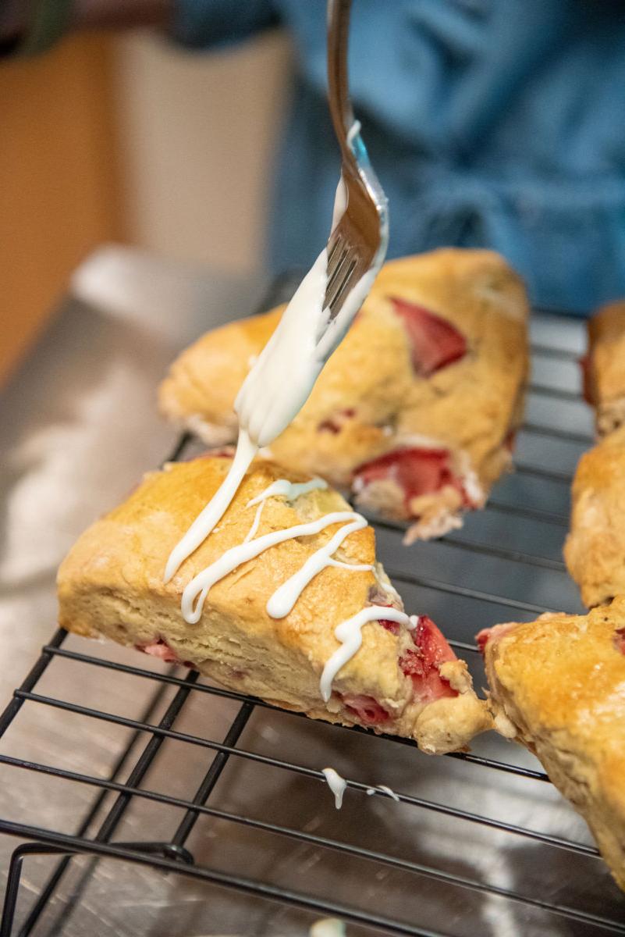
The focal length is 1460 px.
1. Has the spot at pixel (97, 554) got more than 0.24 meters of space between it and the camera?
Yes
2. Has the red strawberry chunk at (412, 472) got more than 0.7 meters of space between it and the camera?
No
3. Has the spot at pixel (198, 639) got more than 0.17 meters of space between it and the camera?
Yes
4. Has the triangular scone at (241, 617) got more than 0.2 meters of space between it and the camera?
Yes
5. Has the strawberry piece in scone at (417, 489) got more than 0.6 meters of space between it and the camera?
No
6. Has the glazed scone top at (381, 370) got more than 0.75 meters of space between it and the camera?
No
